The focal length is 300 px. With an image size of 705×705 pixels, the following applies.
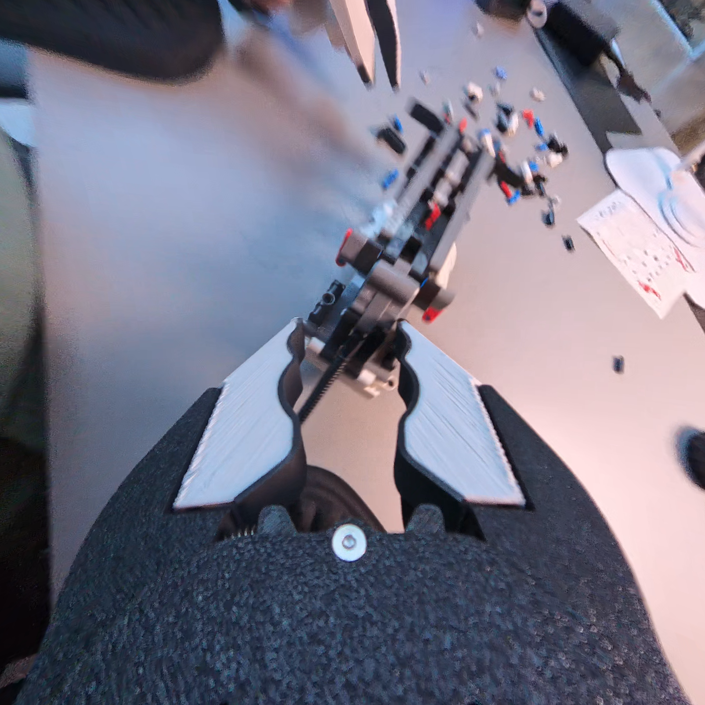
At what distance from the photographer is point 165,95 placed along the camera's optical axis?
0.776 ft

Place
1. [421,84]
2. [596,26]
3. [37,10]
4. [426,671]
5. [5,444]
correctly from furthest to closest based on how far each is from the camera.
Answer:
[596,26] > [421,84] > [37,10] > [5,444] > [426,671]

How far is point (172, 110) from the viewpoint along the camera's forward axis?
9.22 inches

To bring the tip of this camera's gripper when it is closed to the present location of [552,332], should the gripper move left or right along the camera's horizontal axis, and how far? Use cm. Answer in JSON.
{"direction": "right", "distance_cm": 18.3}

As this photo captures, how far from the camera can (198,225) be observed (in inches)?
8.39

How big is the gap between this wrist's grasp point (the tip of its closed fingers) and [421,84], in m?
0.341

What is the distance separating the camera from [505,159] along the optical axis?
1.064ft

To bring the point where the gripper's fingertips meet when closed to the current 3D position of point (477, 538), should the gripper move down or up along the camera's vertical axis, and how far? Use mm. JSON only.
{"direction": "down", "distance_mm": 51}

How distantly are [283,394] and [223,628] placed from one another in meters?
0.056

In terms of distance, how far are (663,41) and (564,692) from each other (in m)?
4.445

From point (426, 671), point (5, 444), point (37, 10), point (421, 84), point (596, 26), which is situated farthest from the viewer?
point (596, 26)

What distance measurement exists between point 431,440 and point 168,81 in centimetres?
33.5

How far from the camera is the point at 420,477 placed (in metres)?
0.069

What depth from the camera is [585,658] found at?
40mm

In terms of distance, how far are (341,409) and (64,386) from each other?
15.9cm

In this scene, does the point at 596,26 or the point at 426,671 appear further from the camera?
the point at 596,26

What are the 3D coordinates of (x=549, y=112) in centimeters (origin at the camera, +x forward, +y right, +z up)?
(37.9, 25.2, 30.8)

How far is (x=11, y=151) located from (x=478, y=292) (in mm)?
337

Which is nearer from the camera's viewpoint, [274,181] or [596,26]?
[274,181]

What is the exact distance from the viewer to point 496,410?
85mm

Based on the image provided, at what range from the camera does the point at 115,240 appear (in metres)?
0.195

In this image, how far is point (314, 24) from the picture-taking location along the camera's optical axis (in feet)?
0.707

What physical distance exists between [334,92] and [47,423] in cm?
35.1

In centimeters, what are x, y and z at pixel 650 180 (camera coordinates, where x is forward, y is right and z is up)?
(38.6, 38.9, 22.5)

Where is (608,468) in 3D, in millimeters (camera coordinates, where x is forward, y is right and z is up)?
(241, 208, -94)

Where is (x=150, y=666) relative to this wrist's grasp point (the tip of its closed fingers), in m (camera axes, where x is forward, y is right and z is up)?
(-0.114, -0.027, -0.056)

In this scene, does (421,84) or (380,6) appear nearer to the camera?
(380,6)
